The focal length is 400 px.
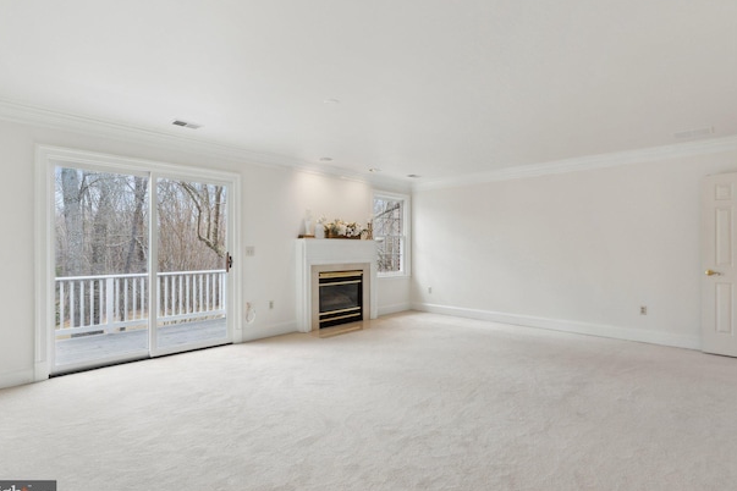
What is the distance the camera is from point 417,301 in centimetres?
783

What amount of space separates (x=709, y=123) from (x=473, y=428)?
4071 millimetres

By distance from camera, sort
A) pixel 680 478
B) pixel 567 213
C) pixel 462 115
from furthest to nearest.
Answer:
1. pixel 567 213
2. pixel 462 115
3. pixel 680 478

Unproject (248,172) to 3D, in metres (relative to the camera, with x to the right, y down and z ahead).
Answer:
(-1.63, -0.99, 5.38)

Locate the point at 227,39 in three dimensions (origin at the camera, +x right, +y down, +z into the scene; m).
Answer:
(-0.88, -1.29, 2.48)

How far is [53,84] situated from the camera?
3148 millimetres

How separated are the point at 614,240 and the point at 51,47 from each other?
20.7ft

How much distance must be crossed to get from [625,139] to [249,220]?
15.7 ft

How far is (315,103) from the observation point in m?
3.60

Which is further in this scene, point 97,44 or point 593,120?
point 593,120

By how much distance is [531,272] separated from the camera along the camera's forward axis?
6.29 m

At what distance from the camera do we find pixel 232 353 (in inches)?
186

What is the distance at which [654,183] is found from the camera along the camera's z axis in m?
5.23

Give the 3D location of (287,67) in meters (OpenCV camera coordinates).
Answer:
(-0.59, -1.29, 2.89)

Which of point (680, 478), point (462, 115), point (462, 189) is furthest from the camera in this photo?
point (462, 189)

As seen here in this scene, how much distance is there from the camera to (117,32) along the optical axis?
2.39 metres

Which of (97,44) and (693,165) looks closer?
(97,44)

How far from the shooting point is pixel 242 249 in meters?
5.26

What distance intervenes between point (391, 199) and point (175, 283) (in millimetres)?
4097

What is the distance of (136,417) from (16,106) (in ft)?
9.77

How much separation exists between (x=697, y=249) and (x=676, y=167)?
3.45 ft

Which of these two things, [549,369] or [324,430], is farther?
[549,369]

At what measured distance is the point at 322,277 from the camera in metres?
6.13
